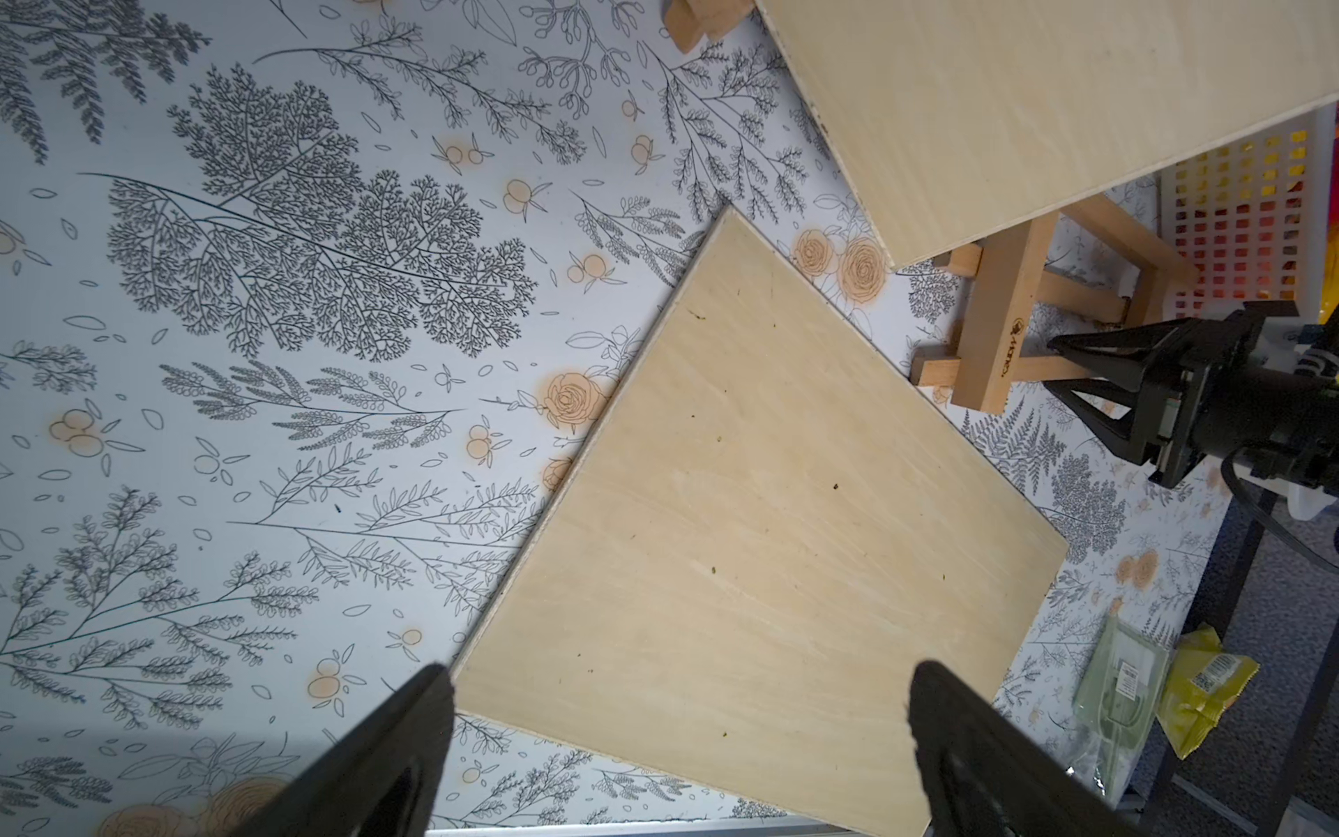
I'd like the distance from the camera to the wooden easel at (1006, 263). In millimeters, please. Don't use digits.
Three hundred eleven millimetres
I'd like the distance from the camera to the plywood board at (783, 538). In millimeters, please. Don't use digits.
Three hundred fifteen millimetres
I'd like the distance from the camera to the yellow packet. In millimeters, please. Don't use digits.
Five hundred thirty-one millimetres
Determine the physical width of the plywood board at (783, 538). In millimeters, please. Don't use digits.
Two hundred ninety-seven millimetres
